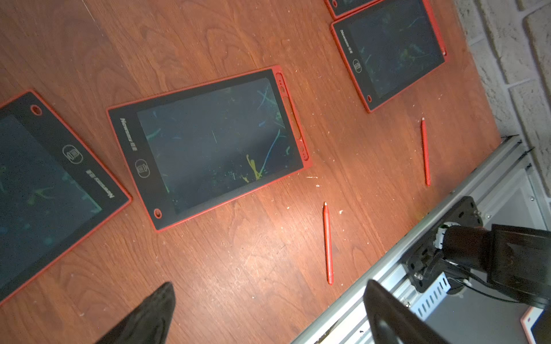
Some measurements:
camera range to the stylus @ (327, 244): 29.3 centimeters
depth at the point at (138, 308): 7.4 centimeters
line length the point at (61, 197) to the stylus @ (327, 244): 33.1 centimeters
